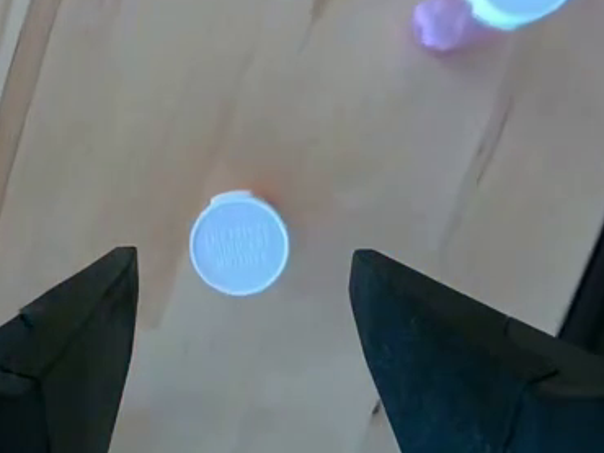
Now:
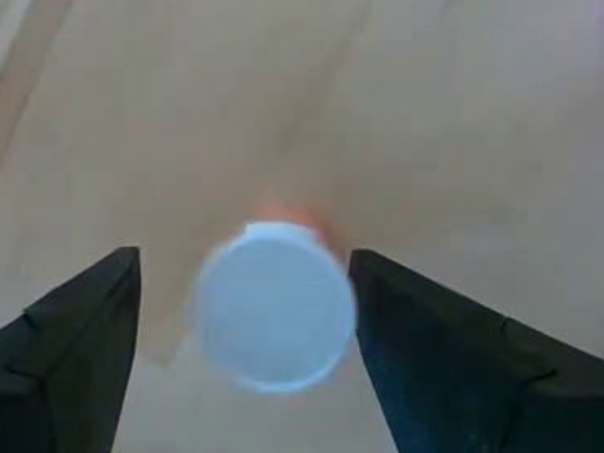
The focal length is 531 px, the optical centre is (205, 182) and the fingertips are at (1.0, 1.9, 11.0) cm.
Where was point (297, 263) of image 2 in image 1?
[250, 214]
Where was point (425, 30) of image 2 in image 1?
[296, 55]
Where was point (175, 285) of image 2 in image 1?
[165, 268]
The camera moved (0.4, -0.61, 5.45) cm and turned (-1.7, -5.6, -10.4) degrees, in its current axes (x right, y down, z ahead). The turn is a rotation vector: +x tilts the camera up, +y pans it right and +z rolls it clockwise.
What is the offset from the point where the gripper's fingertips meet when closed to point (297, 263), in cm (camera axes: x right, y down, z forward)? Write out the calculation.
Same point in image 1: (250, 214)
Lens distortion: small
Without the rotation = (250, 214) rotated by (1.7, 5.6, 10.4) degrees = (297, 211)
Disparity in y = 211 - 263 = -52 px
Pixels from centre = 211 - 182 = 29 px
Depth = (focal length * move down - pixels from centre * move ahead) / disparity = (531 * (-0.61) - 29 * 5.45) / (-52) = (-323.91 - 158.05) / (-52) = -481.96 / (-52) = 9.3 cm
Right of the camera = (x - centre x) * depth / focal length = (297 - 205) * 9.3 / 531 = 1.6 cm
Down from the camera = (y - centre y) * depth / focal length = (263 - 182) * 9.3 / 531 = 1.4 cm
From the fingertips = (right, down, depth) - fingertips = (1.6, 1.4, 9.3) - (1.0, 1.9, 11.0) = (0.6, -0.5, -1.7) cm
Between the fingers? maybe
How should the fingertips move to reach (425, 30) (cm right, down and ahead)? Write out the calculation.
Same point in image 1: (296, 55)
Lens distortion: small
Without the rotation = (296, 55) rotated by (1.7, 5.6, 10.4) degrees = (375, 59)
Disparity in x = 375 - 425 = -50 px
Pixels from centre = 375 - 205 = 170 px
Depth = (focal length * move right - pixels from centre * move ahead) / disparity = (531 * 0.4 - 170 * 5.45) / (-50) = (212.4 - 926.5) / (-50) = -714.1 / (-50) = 14.3 cm
Right of the camera = (x - centre x) * depth / focal length = (425 - 205) * 14.3 / 531 = 5.9 cm
Down from the camera = (y - centre y) * depth / focal length = (30 - 182) * 14.3 / 531 = -4.1 cm
From the fingertips = (right, down, depth) - fingertips = (5.9, -4.1, 14.3) - (1.0, 1.9, 11.0) = (4.9, -6.0, 3.3) cm
Between the fingers? no
